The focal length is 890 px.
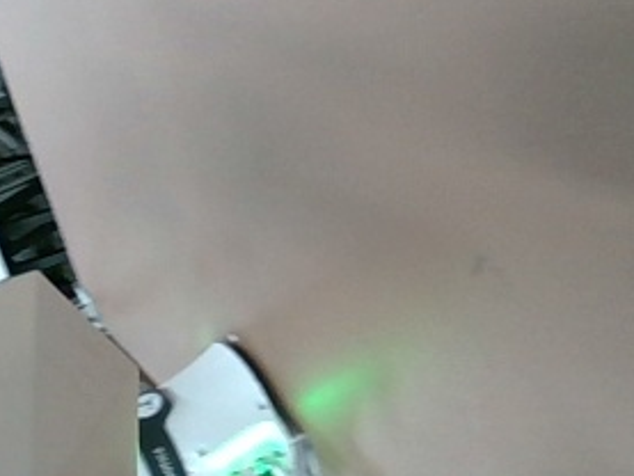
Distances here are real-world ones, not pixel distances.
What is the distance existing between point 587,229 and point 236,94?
351mm

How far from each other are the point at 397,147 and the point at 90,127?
67.2 centimetres

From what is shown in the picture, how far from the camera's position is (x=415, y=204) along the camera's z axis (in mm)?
581

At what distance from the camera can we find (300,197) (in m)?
0.711

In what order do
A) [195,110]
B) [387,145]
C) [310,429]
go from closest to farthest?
[387,145] < [195,110] < [310,429]

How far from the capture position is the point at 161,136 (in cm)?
92.2

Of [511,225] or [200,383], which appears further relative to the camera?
[200,383]

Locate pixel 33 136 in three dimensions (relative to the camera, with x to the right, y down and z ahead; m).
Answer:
(-0.482, -0.173, 1.453)

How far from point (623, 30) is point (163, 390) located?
27.43 inches

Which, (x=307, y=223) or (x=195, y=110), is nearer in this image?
(x=307, y=223)

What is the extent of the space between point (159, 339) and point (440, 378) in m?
0.715

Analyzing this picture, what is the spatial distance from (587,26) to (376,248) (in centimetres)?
26.8

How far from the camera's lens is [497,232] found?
0.523m

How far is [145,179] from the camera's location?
1.028 metres

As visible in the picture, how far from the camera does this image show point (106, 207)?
1235 mm

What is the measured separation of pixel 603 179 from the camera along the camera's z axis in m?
0.438

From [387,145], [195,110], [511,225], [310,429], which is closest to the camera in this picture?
[511,225]

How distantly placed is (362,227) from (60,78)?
0.673 meters

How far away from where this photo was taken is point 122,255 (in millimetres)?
1268

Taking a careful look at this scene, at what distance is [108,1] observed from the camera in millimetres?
890

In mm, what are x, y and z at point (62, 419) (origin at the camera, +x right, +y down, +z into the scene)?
(-41, 29, 139)

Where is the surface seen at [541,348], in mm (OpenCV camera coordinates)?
(126, 63, 535)

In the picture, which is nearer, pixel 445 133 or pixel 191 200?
pixel 445 133
